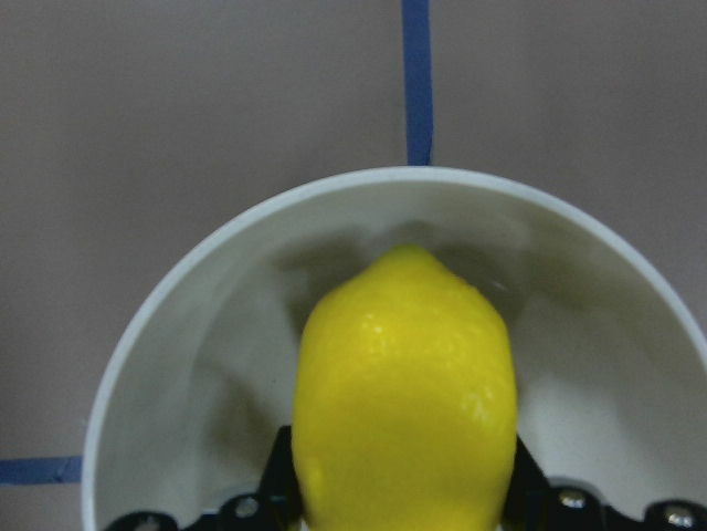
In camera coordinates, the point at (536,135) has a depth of 18.5cm.
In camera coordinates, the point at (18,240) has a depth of 18.8cm.
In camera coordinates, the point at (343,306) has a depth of 13.0cm.
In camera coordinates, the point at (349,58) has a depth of 18.5cm.
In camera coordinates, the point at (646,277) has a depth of 13.5cm.
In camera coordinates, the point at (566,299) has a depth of 16.4cm.
